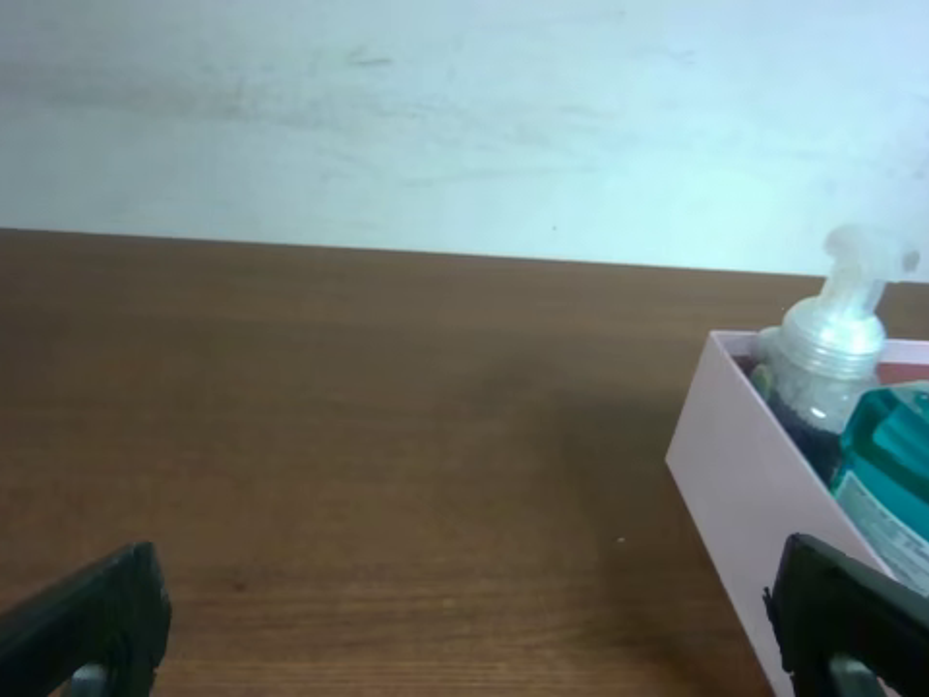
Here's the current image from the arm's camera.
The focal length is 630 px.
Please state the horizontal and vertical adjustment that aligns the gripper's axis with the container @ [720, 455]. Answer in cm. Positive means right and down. 12.5, 11.7
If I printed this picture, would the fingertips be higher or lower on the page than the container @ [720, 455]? lower
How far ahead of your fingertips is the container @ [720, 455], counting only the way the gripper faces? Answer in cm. 19.3
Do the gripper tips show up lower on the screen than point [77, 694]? no
